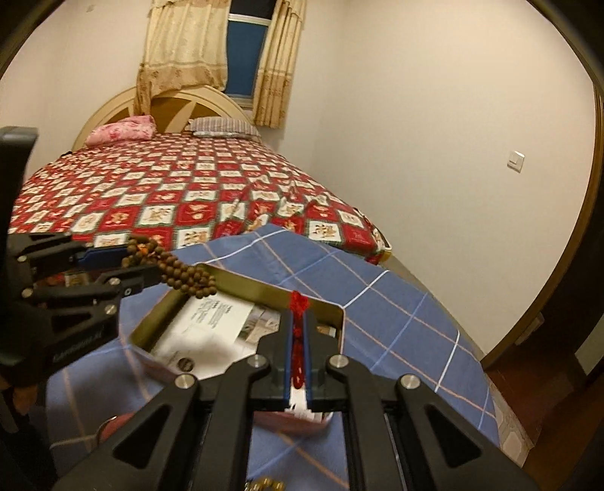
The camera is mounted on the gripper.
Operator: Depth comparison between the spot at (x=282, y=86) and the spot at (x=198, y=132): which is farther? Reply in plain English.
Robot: Of the spot at (x=282, y=86) and the spot at (x=198, y=132), the more remote from the camera is the spot at (x=282, y=86).
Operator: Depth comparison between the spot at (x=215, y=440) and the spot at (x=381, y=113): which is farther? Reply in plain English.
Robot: Of the spot at (x=215, y=440) and the spot at (x=381, y=113), the more remote from the camera is the spot at (x=381, y=113).
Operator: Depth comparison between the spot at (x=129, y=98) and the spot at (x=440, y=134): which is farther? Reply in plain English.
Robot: Of the spot at (x=129, y=98) and the spot at (x=440, y=134), the more remote from the camera is the spot at (x=129, y=98).
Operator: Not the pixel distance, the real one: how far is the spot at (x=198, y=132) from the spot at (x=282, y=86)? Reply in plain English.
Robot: The estimated distance from the spot at (x=282, y=86) to the spot at (x=198, y=132) is 0.95 metres.
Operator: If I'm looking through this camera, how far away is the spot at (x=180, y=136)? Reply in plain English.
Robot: The camera depth at the spot at (x=180, y=136) is 1.56 metres.
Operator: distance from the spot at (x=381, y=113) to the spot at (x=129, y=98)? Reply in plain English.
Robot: The spot at (x=381, y=113) and the spot at (x=129, y=98) are 2.18 metres apart.
